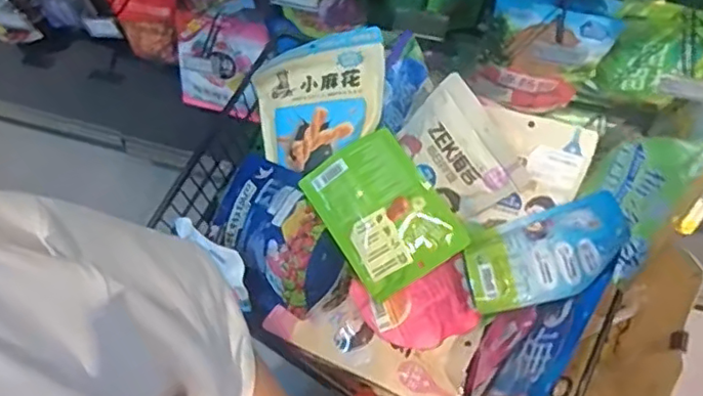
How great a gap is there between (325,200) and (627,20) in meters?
0.59

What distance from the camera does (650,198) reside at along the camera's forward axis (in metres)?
0.65

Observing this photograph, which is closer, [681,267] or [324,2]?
[681,267]

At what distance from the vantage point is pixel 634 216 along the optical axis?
0.66m

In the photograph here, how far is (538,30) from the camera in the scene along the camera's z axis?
993 millimetres

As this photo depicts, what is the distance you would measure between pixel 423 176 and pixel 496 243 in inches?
4.49

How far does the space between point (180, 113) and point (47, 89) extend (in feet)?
1.35

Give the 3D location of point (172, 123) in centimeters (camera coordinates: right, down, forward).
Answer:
(-49.6, -20.7, 169.9)

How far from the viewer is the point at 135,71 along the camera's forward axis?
1.70 metres

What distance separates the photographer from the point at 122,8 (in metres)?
1.36

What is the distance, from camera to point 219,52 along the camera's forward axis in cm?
141.4

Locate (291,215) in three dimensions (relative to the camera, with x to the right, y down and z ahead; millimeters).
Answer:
(-75, 22, 767)

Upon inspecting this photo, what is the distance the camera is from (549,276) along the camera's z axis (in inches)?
25.36

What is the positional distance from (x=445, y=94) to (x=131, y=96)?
1.26m

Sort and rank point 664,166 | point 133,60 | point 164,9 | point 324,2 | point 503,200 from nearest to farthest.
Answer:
point 664,166
point 503,200
point 324,2
point 164,9
point 133,60

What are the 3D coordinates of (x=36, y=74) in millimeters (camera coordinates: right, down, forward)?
(-886, -349, 1715)

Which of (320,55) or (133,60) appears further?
(133,60)

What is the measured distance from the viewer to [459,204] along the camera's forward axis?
2.391 ft

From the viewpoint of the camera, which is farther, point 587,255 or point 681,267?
point 681,267

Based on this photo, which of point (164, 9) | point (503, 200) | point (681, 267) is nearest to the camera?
point (503, 200)

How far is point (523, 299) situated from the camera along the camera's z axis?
0.64 metres

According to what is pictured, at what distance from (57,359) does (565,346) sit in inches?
19.88

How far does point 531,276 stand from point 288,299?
294 mm
